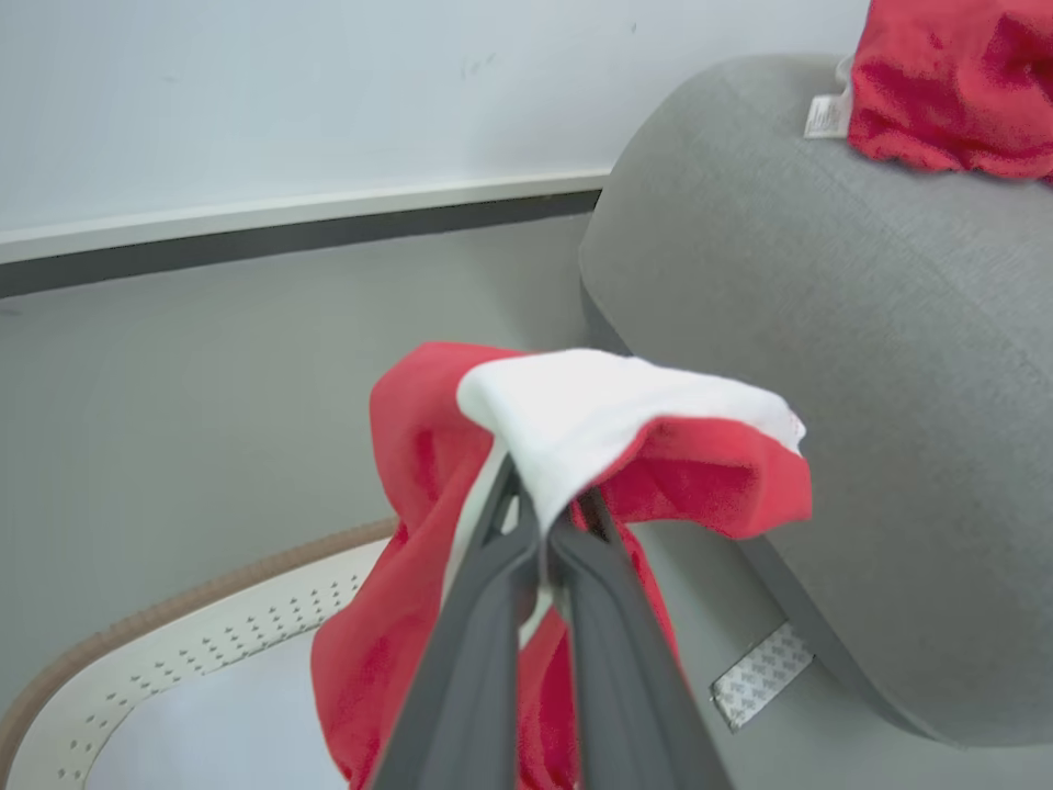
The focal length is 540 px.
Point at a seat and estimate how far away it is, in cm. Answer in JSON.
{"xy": [925, 328], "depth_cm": 32.0}
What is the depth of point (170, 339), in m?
0.514
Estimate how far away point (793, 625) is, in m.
0.519
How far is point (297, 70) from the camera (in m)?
0.476
